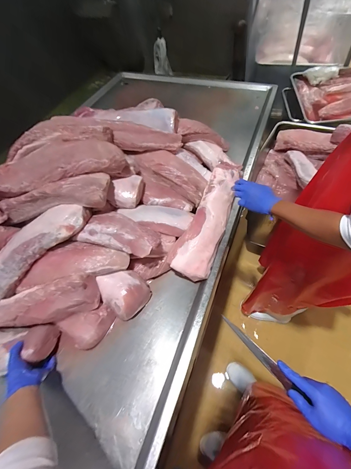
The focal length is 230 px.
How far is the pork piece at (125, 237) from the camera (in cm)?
71.9
